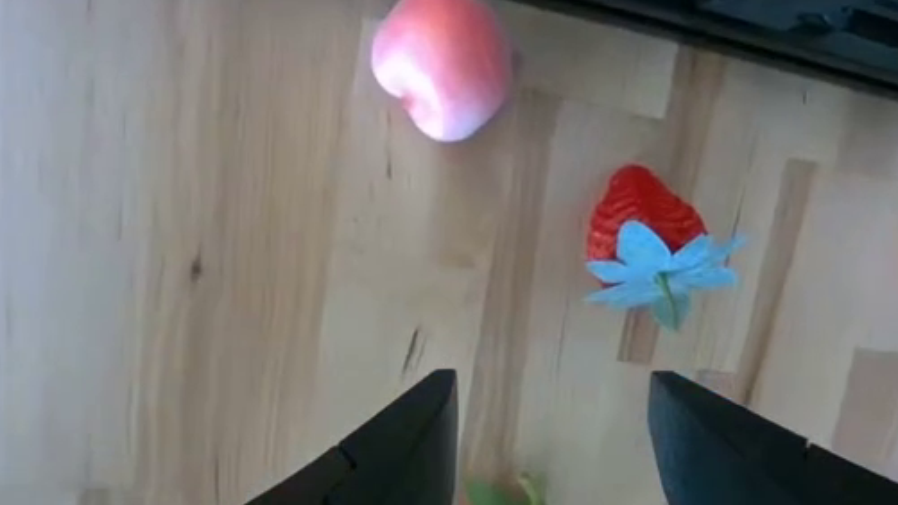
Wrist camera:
Which piece, right or left, would the pink peach land in if the picture were sliced top to bottom at a point between the pink peach and the pale-leafed strawberry seen at (649,226)?
left

Would a small pan to the right move the pale-leafed strawberry seen at (649,226) closer to the edge of the picture?
no

Ranking the objects by how close they appear to the image's bottom edge, closest first, does the pink peach rank above the pale-leafed strawberry seen at (649,226)?
no

